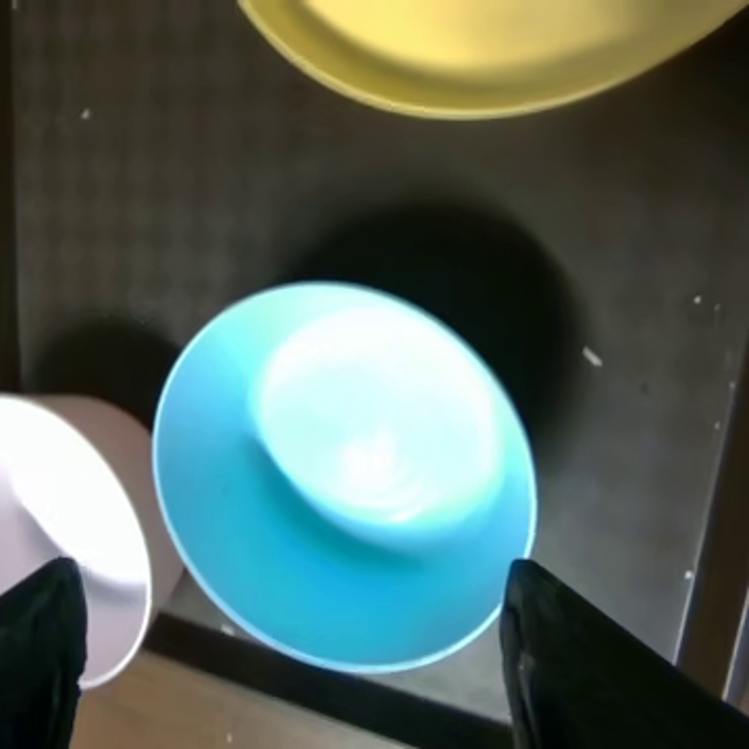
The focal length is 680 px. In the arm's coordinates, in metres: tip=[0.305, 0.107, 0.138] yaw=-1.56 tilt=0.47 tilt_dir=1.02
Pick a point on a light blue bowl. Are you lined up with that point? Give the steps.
Light blue bowl: at (367, 596)
Spot straight below the gripper: (457, 404)
Error right in the picture ≈ -0.025 m
Error up in the picture ≈ -0.067 m
Picture right, in the arm's axes = (cos(yaw), sin(yaw)) = (cos(-1.56), sin(-1.56)) = (0.011, -1.000)
Picture up, in the arm's axes = (-sin(yaw), cos(yaw)) = (1.000, 0.011)
Move = error right · picture right + error up · picture up = -0.025 · (0.011, -1.000) + (-0.067) · (1.000, 0.011) = (-0.067, 0.024) m
New position = tip + move = (0.305, 0.107) + (-0.067, 0.024) = (0.238, 0.131) m
Length of the move = √((-0.067)² + 0.024²) = 0.071 m
Lined up (within 0.02 m)? 0.071 ≥ 0.02, so no
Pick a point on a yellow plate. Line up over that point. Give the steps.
Yellow plate: at (431, 59)
Spot straight below the gripper: (457, 404)
Error right in the picture ≈ -0.013 m
Error up in the picture ≈ 0.108 m
Picture right, in the arm's axes = (cos(yaw), sin(yaw)) = (cos(-1.56), sin(-1.56)) = (0.011, -1.000)
Picture up, in the arm's axes = (-sin(yaw), cos(yaw)) = (1.000, 0.011)
Move = error right · picture right + error up · picture up = -0.013 · (0.011, -1.000) + 0.108 · (1.000, 0.011) = (0.108, 0.014) m
New position = tip + move = (0.305, 0.107) + (0.108, 0.014) = (0.413, 0.121) m
Length of the move = √(0.108² + 0.014²) = 0.109 m
Already lined up (within 0.02 m)? 0.109 ≥ 0.02, so no
